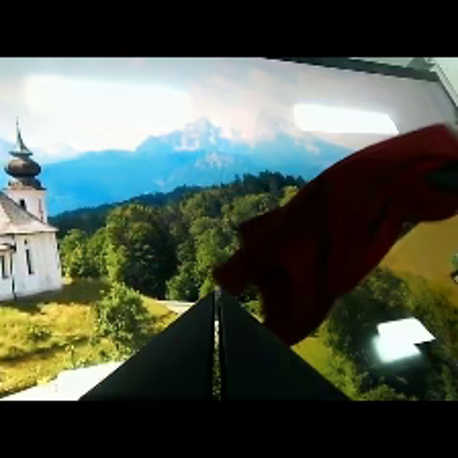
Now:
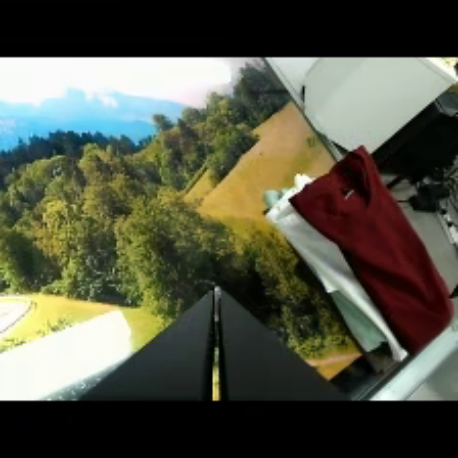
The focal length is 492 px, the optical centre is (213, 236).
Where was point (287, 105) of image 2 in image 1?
out of view
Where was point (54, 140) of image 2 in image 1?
[262, 178]
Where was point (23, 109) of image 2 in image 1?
[242, 148]
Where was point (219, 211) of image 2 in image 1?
[396, 265]
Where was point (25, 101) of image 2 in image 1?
[244, 142]
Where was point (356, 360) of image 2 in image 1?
out of view
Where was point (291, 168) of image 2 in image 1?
out of view
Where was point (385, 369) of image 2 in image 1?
out of view
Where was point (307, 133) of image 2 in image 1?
out of view
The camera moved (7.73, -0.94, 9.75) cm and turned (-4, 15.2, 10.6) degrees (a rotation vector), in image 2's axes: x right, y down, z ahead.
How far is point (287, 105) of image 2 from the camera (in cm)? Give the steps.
Match in image 1: out of view, so can't triangulate
Depth: about 117.5 cm
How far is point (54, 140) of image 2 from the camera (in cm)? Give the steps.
Match in image 1: (262, 178)
Lens distortion: small
With the camera's turn undone = (262, 178) rotated by (4, -15.2, -10.6) degrees = (116, 146)
Disparity in x = 116 - 54 = 62 px
Pixels from centre = 116 - 213 = -97 px
Depth = (focal length * move right - pixels from centre * move ahead) / disparity = (492 * 7.73 - (-97) * 9.75) / 62 = (3803.16 - (-945.75)) / 62 = 4748.91 / 62 = 76.6 cm
